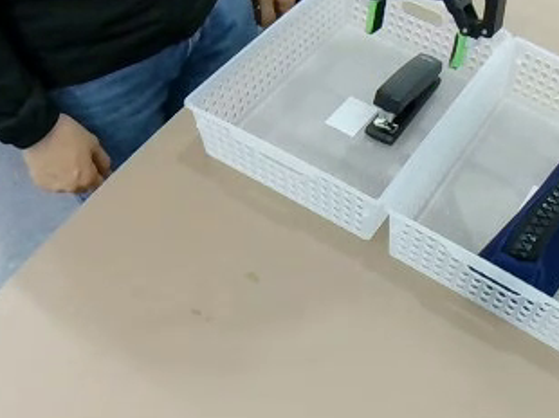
Query: Estimate depth: the spot at pixel <522, 337>.
[1] 4.4 in
[2] 7.3 in
[3] 20.8 in
[4] 12.3 in
Result: 3
Query: Taking 18 in as the threshold, is the spot at pixel <431, 182> beyond it from the camera?
[1] Yes
[2] No
Result: 1
Query: From this vantage point, how far off is the spot at pixel <240, 355>?
[1] 11.9 in
[2] 20.7 in
Result: 2
Query: What depth would a depth sensor at the camera report for the spot at pixel <211, 67>?
[1] 56.8 in
[2] 35.8 in
Result: 2
Query: Next: the spot at pixel <464, 166> or the spot at pixel <206, 319>, which is closer to the camera?
[1] the spot at pixel <206, 319>
[2] the spot at pixel <464, 166>
Result: 1
Query: How far away does the spot at pixel <504, 404> sit from the point where this was shot?
[1] 19.4 in
[2] 11.9 in
[3] 51.5 in
[4] 31.6 in
Result: 1
Query: What is the true 3D distance from the spot at pixel <522, 337> to the spot at pixel <206, 319>?
[1] 3.1 in
[2] 10.8 in
[3] 5.7 in
Result: 2
